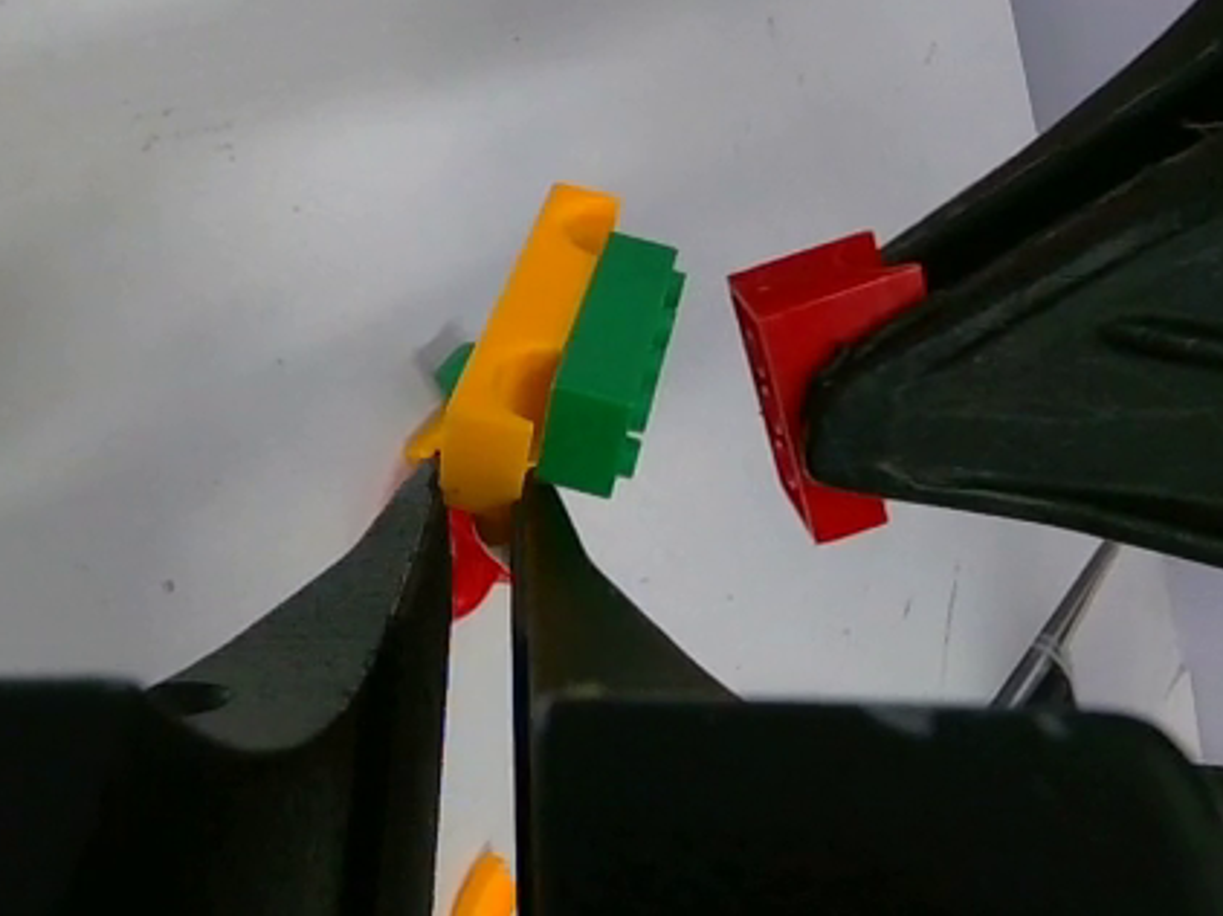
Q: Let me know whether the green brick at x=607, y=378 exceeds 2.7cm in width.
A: Nope.
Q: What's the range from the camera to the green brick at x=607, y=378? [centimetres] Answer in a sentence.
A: The z-distance from the camera to the green brick at x=607, y=378 is 12.7cm.
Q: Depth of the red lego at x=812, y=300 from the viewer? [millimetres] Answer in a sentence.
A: The range from the camera to the red lego at x=812, y=300 is 130mm.
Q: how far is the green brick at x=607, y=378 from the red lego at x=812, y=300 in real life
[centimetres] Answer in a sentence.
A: The 3D distance between the red lego at x=812, y=300 and the green brick at x=607, y=378 comes to 2.6cm.
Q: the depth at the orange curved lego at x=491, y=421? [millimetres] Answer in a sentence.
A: Along the camera's viewing axis, the orange curved lego at x=491, y=421 is 125mm out.
